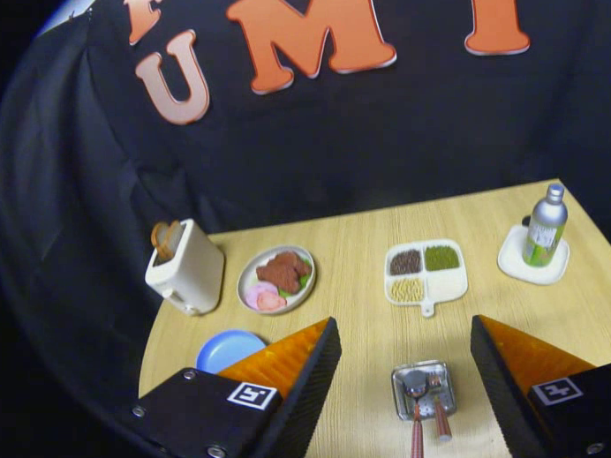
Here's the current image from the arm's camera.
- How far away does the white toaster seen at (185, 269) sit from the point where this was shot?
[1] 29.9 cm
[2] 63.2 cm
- 2
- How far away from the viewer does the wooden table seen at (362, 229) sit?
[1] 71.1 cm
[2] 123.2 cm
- 1
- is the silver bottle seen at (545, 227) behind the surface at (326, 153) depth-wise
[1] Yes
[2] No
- 2
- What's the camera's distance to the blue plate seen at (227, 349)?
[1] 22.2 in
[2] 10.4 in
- 1
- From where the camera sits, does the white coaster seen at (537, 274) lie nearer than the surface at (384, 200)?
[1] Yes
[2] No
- 1
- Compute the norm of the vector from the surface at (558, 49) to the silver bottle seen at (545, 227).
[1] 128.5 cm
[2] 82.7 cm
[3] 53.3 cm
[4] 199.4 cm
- 3
